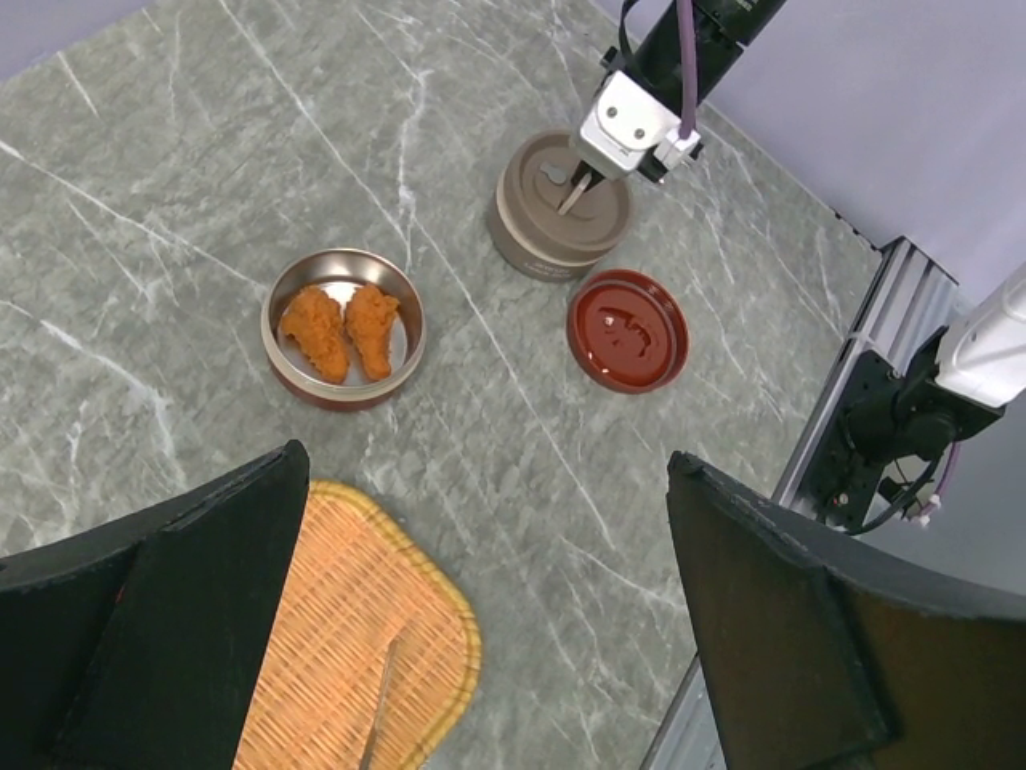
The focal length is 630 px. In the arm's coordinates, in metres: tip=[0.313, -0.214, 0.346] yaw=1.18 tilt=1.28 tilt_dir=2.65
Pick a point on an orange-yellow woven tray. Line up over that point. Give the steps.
Orange-yellow woven tray: at (361, 586)
Where the gripper would land: (363, 577)
Gap right in the image ≈ 0.000 m
Gap up in the image ≈ -0.006 m
Image right, in the arm's axes = (cos(yaw), sin(yaw)) = (cos(1.18), sin(1.18)) = (0.381, 0.925)
Image up, in the arm's axes = (-sin(yaw), cos(yaw)) = (-0.925, 0.381)
Move = gap right * image right + gap up * image up = 0.000 * (0.381, 0.925) + (-0.006) * (-0.925, 0.381) = (0.006, -0.002) m
Target = tip + move = (0.313, -0.214) + (0.006, -0.002) = (0.319, -0.216) m
Length of the move = sqrt(0.006^2 + (-0.002)^2) = 0.006 m
Lined up already (within 0.02 m)? 0.006 < 0.02, so yes
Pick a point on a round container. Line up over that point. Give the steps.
Round container: at (340, 271)
Where the gripper would land: (363, 577)
Gap right in the image ≈ -0.041 m
Gap up in the image ≈ 0.217 m
Image right, in the arm's axes = (cos(yaw), sin(yaw)) = (cos(1.18), sin(1.18)) = (0.381, 0.925)
Image up, in the arm's axes = (-sin(yaw), cos(yaw)) = (-0.925, 0.381)
Move = gap right * image right + gap up * image up = -0.041 * (0.381, 0.925) + 0.217 * (-0.925, 0.381) = (-0.216, 0.045) m
Target = tip + move = (0.313, -0.214) + (-0.216, 0.045) = (0.097, -0.169) m
Length of the move = sqrt((-0.216)^2 + 0.045^2) = 0.221 m
Lined up already (within 0.02 m)? 0.221 >= 0.02, so no
